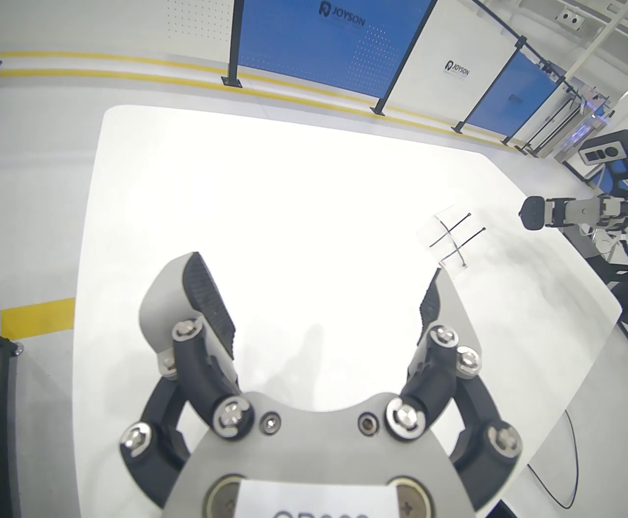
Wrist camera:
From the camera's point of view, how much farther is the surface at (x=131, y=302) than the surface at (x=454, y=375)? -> approximately 11.3 cm
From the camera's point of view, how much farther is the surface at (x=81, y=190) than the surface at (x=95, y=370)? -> approximately 69.2 cm
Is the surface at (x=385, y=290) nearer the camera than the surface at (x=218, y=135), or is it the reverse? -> the surface at (x=385, y=290)
